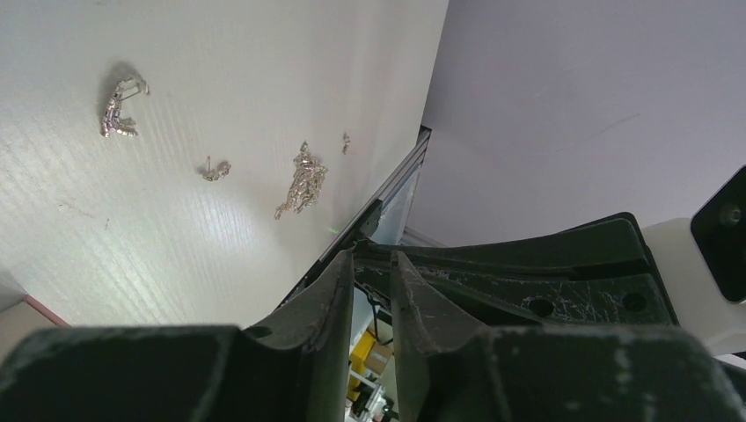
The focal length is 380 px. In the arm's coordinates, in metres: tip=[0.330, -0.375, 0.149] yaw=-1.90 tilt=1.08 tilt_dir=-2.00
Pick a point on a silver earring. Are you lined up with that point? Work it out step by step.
Silver earring: at (117, 125)
Spot straight below the gripper: (128, 143)
Gap right in the image ≈ 0.001 m
Gap up in the image ≈ 0.012 m
Image right, in the arm's axes = (cos(yaw), sin(yaw)) = (cos(-1.90), sin(-1.90)) = (-0.323, -0.946)
Image up, in the arm's axes = (-sin(yaw), cos(yaw)) = (0.946, -0.323)
Move = gap right × image right + gap up × image up = 0.001 × (-0.323, -0.946) + 0.012 × (0.946, -0.323) = (0.011, -0.005) m
New position = tip + move = (0.330, -0.375) + (0.011, -0.005) = (0.341, -0.380) m
Distance to move = √(0.011² + (-0.005)²) = 0.012 m
Lined up (within 0.02 m)? 0.012 < 0.02, so yes
